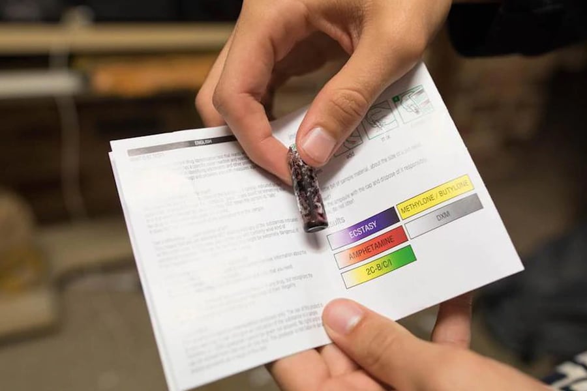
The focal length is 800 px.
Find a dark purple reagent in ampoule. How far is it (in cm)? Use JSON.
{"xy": [307, 193], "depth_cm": 32.5}
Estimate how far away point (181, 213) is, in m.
0.316
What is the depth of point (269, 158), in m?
0.328
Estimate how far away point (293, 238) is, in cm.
32.7
